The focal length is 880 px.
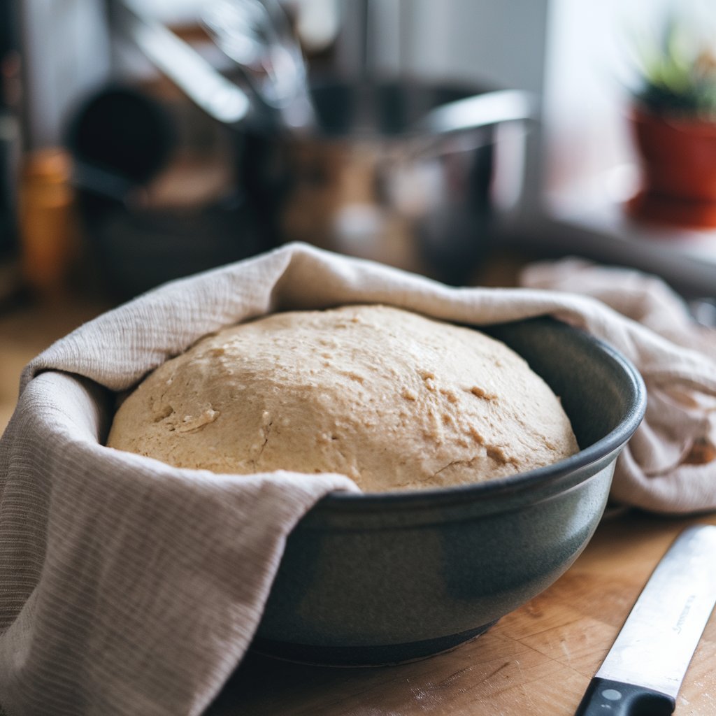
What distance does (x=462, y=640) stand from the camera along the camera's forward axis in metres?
0.50

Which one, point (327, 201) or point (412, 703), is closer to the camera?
point (412, 703)

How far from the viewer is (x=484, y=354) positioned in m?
0.58

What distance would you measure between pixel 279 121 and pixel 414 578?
92 centimetres

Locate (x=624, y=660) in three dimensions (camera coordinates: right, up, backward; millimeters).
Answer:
(148, -169, -490)

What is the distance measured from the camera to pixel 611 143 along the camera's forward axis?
5.33ft

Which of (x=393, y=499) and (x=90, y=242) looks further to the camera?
(x=90, y=242)

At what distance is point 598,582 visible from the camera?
588mm

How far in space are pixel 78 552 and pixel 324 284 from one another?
0.29 meters

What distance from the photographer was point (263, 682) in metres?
0.49

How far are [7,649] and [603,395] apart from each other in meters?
0.38

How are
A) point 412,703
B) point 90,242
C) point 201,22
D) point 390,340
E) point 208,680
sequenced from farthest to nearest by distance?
point 201,22
point 90,242
point 390,340
point 412,703
point 208,680

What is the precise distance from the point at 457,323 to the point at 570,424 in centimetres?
13

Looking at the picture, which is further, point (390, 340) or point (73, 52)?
point (73, 52)

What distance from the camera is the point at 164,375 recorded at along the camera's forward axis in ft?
1.82

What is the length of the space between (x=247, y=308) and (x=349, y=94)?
839 millimetres

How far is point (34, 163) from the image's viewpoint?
1.31m

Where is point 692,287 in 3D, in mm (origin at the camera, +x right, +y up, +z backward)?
(487, 102, -1279)

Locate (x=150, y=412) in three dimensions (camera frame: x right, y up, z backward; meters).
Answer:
(-0.12, -0.03, -0.52)

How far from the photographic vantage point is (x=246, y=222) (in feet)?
4.15

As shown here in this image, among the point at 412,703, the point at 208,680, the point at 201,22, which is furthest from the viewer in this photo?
the point at 201,22

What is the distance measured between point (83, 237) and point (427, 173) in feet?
2.07

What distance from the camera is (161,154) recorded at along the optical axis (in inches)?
53.6
